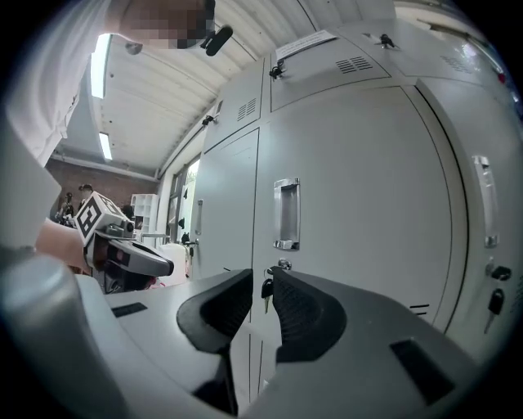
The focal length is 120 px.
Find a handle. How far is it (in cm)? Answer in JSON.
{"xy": [286, 214], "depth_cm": 18.6}
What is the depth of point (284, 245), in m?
0.176
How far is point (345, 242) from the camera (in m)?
0.132
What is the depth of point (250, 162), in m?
0.252
